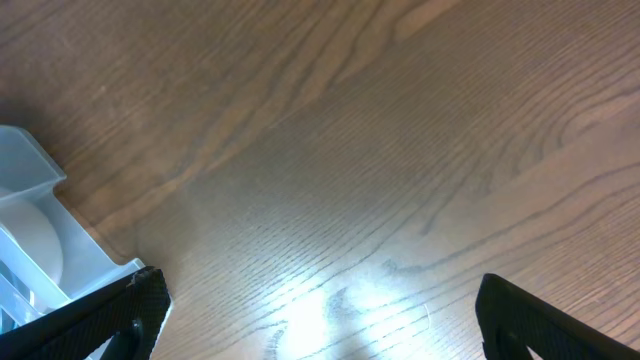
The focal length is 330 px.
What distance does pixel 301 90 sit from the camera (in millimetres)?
308

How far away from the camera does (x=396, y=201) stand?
331 millimetres

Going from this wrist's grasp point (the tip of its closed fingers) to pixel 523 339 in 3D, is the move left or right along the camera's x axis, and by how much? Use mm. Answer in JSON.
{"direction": "right", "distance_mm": 48}

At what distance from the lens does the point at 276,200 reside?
326mm

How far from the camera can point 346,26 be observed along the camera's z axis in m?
0.300

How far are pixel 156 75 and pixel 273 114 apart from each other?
4.50 inches

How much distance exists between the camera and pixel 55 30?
0.292 m

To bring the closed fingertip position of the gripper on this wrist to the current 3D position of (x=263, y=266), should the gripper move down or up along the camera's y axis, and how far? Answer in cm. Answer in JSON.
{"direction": "down", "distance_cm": 5.7}

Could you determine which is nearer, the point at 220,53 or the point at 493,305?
the point at 493,305

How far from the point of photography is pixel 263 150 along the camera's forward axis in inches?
12.47

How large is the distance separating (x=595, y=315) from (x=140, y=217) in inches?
19.96

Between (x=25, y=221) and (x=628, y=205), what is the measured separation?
1.929ft

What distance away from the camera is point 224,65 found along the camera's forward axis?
0.991 feet

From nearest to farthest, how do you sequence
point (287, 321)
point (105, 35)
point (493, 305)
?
point (493, 305), point (105, 35), point (287, 321)

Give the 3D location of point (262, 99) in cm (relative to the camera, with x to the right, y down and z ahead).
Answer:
(-5.2, -7.5, 30.8)

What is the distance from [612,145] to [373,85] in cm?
25.5

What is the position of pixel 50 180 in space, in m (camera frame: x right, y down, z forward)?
(-0.251, 0.002, 0.303)

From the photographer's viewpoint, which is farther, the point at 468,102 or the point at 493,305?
the point at 468,102

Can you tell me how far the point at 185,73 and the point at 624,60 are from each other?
42.3cm

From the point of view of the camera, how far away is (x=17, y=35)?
29.1 centimetres

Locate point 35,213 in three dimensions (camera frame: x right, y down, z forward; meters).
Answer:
(-0.261, 0.032, 0.297)

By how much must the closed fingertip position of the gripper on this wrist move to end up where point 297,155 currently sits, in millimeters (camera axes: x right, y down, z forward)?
(-19, -58, 224)

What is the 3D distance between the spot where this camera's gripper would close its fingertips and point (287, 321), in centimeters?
28.4

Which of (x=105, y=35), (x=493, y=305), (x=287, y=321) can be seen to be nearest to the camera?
(x=493, y=305)

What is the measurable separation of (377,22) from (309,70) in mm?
77

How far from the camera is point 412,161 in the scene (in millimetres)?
324

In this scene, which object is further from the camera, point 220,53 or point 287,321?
point 287,321
